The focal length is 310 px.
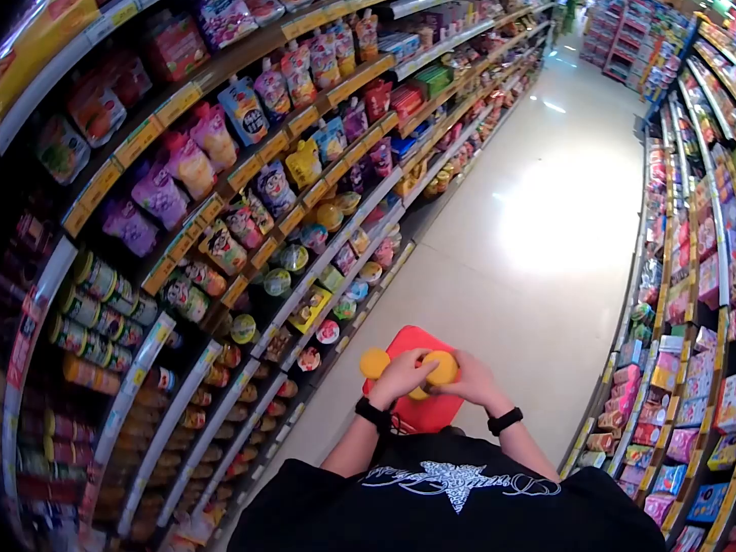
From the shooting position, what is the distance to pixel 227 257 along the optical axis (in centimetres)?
67.1

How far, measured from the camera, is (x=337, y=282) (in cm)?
121.8

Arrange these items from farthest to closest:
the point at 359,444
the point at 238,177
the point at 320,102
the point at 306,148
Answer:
the point at 306,148 → the point at 320,102 → the point at 238,177 → the point at 359,444

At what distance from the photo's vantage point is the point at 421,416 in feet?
3.042

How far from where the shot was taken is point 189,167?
493 mm

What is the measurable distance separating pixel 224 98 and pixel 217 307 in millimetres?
483

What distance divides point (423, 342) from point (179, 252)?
0.733m

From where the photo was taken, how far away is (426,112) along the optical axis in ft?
3.606

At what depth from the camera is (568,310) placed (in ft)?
5.055

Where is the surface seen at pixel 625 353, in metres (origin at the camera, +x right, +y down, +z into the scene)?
(1.228, 0.383, 1.085)

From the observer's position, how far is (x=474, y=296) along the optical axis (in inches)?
79.81

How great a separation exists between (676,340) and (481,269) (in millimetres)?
1430

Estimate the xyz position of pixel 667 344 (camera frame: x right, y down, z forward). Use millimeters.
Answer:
(1279, 309, 850)

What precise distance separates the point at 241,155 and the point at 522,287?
1.822 metres

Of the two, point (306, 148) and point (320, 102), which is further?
point (306, 148)

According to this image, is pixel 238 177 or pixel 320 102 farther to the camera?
pixel 320 102

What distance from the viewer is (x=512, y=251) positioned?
2211mm

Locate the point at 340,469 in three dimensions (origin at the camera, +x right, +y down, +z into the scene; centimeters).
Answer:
(-4.8, 27.0, 37.6)

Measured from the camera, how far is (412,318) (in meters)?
2.125

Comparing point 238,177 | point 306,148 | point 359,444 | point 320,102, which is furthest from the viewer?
point 306,148

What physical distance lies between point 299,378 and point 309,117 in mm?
1059

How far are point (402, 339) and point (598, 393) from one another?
1.065 m
